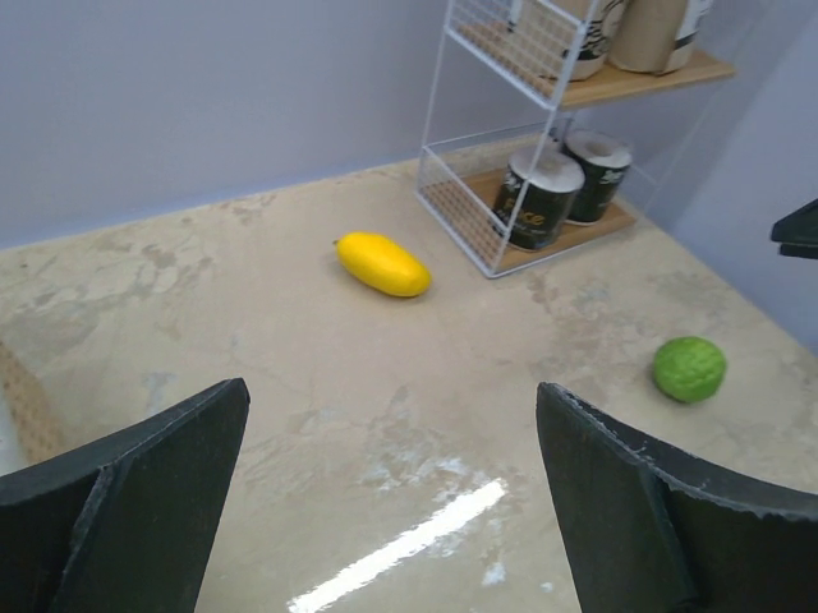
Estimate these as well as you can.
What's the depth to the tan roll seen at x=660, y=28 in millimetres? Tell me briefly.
506mm.
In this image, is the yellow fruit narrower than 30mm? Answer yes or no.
No.
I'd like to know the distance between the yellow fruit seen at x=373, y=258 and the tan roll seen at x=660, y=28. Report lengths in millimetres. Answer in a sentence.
It comes to 385mm.
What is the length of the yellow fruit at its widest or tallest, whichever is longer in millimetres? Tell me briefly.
Around 114mm long.
